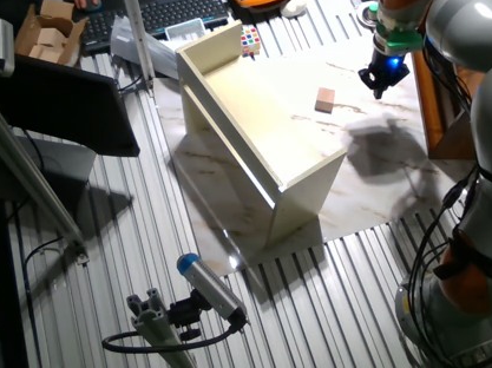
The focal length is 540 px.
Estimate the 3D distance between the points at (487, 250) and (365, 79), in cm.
52.1
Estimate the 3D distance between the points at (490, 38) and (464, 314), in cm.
49.6
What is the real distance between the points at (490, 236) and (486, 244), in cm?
1.7
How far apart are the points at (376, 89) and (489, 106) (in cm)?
55.3
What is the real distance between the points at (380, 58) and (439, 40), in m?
0.30
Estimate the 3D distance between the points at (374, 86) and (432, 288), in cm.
51.6
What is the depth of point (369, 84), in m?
1.29
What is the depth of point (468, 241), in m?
0.94
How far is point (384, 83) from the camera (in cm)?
131.8
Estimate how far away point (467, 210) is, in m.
0.96
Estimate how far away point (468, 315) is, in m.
0.98
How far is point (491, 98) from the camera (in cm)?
76.9
